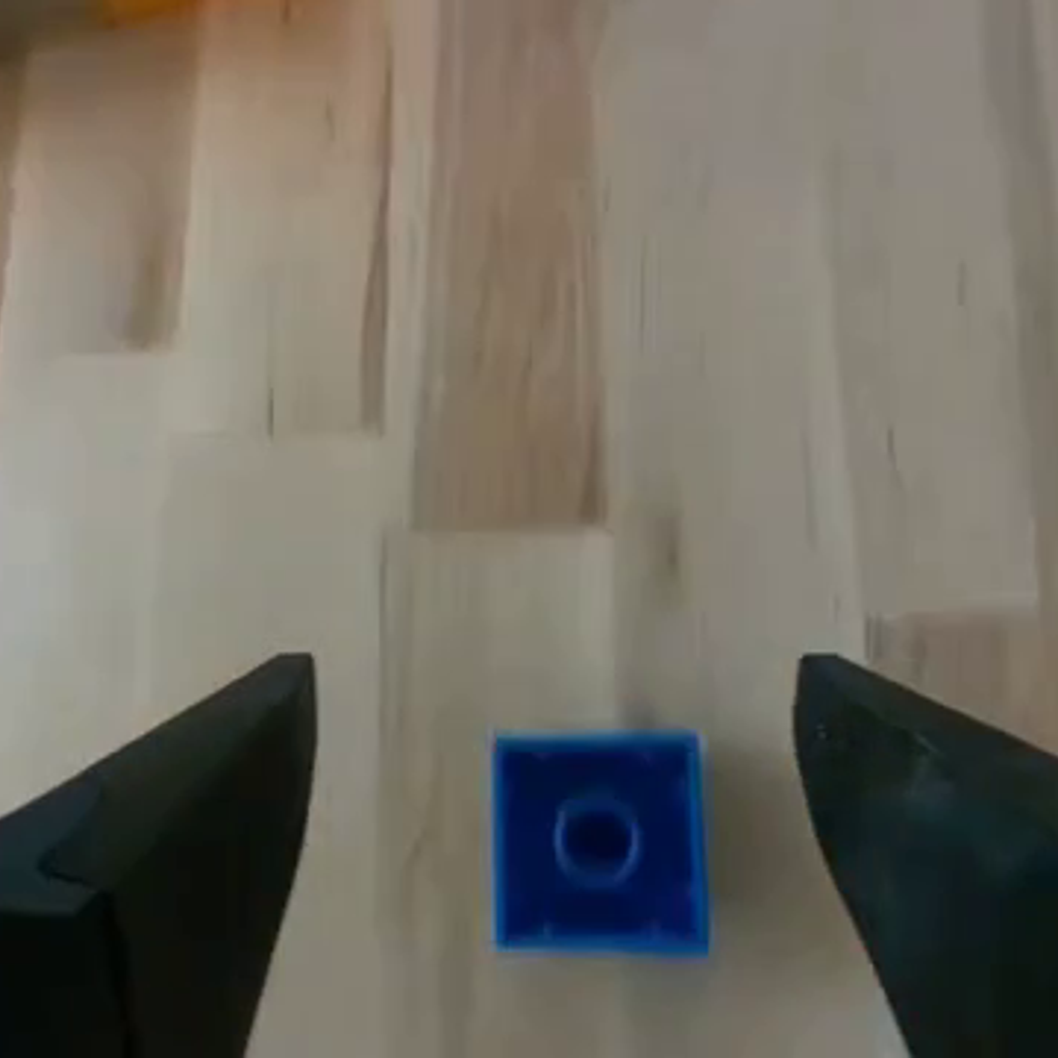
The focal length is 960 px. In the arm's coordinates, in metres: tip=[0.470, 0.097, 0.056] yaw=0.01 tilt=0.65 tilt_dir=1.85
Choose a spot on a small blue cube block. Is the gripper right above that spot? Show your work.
Small blue cube block: at (598, 841)
Spot straight below the gripper: (598, 728)
Gap right in the picture ≈ -0.001 m
Gap up in the picture ≈ -0.017 m
Picture right, in the arm's axes = (cos(yaw), sin(yaw)) = (cos(0.01), sin(0.01)) = (1.000, 0.010)
Picture up, in the arm's axes = (-sin(yaw), cos(yaw)) = (-0.010, 1.000)
Move = gap right * picture right + gap up * picture up = -0.001 * (1.000, 0.010) + (-0.017) * (-0.010, 1.000) = (-0.001, -0.017) m
Target = tip + move = (0.470, 0.097) + (-0.001, -0.017) = (0.469, 0.080) m
Distance to move = sqrt((-0.001)^2 + (-0.017)^2) = 0.017 m
Lined up (within 0.02 m)? 0.017 < 0.02, so yes
